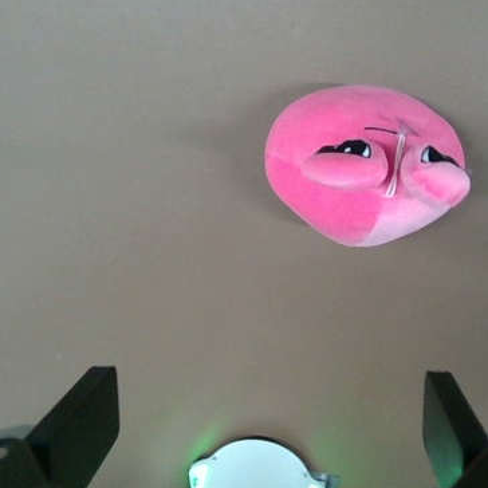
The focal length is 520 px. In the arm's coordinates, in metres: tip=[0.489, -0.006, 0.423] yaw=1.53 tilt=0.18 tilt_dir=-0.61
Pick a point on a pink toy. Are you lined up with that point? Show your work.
Pink toy: pixel (361, 160)
Where the gripper would land: (324, 202)
Gap right in the picture ≈ 0.030 m
Gap up in the picture ≈ 0.044 m
Picture right, in the arm's axes = (cos(yaw), sin(yaw)) = (cos(1.53), sin(1.53)) = (0.041, 0.999)
Picture up, in the arm's axes = (-sin(yaw), cos(yaw)) = (-0.999, 0.041)
Move = gap right × picture right + gap up × picture up = 0.030 × (0.041, 0.999) + 0.044 × (-0.999, 0.041) = (-0.043, 0.032) m
New position = tip + move = (0.489, -0.006) + (-0.043, 0.032) = (0.446, 0.026) m
Distance to move = √((-0.043)² + 0.032²) = 0.054 m
Lined up (within 0.02 m)? 0.054 ≥ 0.02, so no
